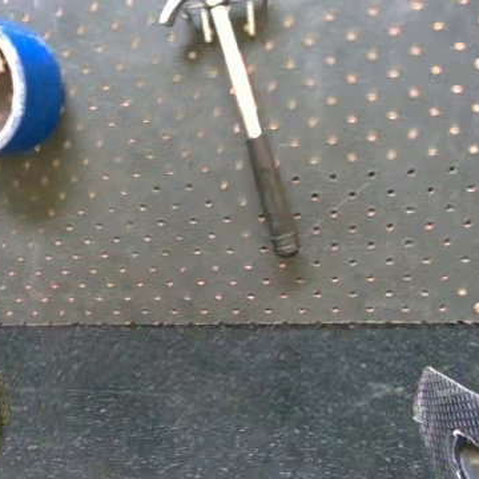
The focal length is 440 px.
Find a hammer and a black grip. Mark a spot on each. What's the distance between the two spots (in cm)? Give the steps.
Hammer: pixel (278, 224), depth ≈ 31.0 cm
Black grip: pixel (270, 186), depth ≈ 30.2 cm
Gap in the image plane ≈ 2.6 cm
Depth gap = 31.0 - 30.2 = 0.8 cm
Total distance = √(gap in the image plane² + depth gap²) = √(2.6² + 0.8²) = 2.7 cm
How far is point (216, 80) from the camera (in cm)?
29.1
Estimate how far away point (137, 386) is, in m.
0.316
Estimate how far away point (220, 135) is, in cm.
30.4
